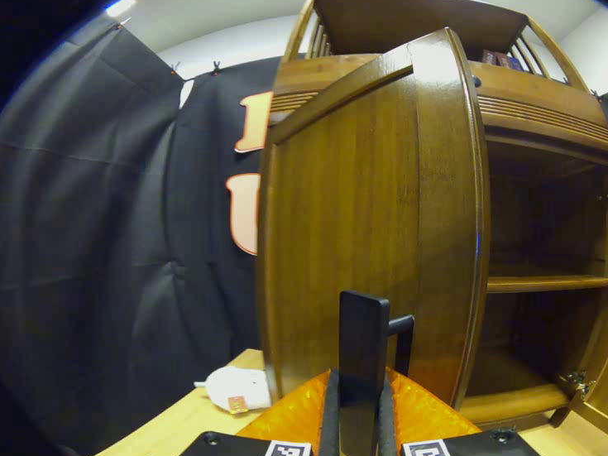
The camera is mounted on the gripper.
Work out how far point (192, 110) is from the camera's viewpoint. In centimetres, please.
109.9 centimetres
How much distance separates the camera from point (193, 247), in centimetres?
107.7 centimetres
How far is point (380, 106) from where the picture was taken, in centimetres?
18.3 centimetres
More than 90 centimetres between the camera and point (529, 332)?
No
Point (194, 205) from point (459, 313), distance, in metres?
1.147 metres
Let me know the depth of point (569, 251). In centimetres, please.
34.4 centimetres
